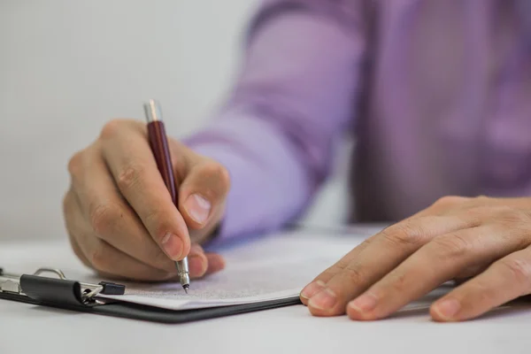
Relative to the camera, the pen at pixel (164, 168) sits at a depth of 64.4 cm.
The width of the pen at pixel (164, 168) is 1.0 cm.
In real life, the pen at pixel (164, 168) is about 14.3 cm long.
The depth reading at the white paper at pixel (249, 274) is 66.0 cm.
